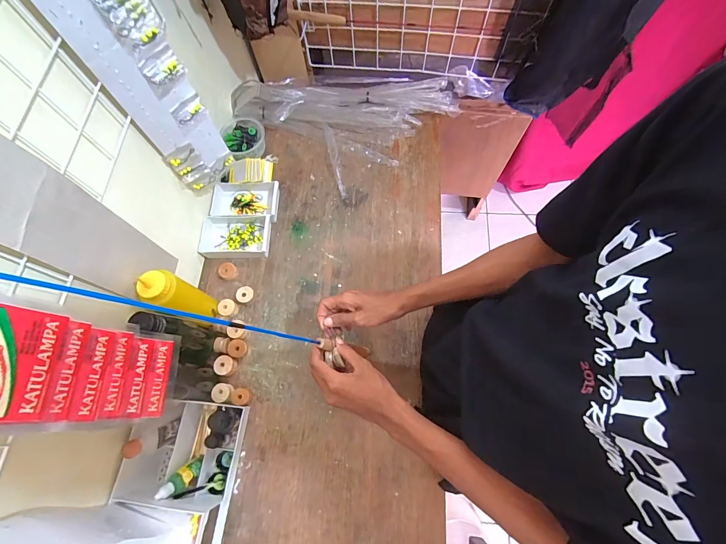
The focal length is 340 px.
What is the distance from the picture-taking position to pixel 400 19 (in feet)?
2.494

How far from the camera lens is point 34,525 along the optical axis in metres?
0.353

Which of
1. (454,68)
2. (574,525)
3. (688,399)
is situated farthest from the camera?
(454,68)

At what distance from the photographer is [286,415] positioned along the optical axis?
615 mm

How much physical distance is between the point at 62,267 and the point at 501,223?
1.488 m

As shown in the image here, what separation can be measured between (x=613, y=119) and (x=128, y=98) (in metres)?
1.684

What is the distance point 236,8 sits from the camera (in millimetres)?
650

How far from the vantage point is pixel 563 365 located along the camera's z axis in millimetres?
285

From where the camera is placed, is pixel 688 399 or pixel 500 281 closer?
pixel 688 399

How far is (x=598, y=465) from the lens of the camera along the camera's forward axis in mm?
252

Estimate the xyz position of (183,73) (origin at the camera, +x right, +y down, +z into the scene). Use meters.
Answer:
(-0.256, -0.283, 0.492)

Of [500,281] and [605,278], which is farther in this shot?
[500,281]

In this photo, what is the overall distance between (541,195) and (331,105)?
45.63 inches

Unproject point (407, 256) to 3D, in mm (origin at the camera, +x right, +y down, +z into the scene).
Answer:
(90, -31, 703)

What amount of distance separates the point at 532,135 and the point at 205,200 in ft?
3.588

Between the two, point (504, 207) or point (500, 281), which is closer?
point (500, 281)

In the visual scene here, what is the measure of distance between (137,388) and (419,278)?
0.491 m

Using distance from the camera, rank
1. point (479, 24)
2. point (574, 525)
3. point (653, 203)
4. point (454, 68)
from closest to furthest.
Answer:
point (653, 203)
point (574, 525)
point (479, 24)
point (454, 68)

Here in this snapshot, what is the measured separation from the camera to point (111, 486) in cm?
50.1

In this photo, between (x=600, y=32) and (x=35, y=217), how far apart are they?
98.6 centimetres

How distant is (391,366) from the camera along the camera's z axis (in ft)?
2.107

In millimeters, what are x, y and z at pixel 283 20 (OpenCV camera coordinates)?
(-164, -517, 708)

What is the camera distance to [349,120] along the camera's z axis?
804 mm
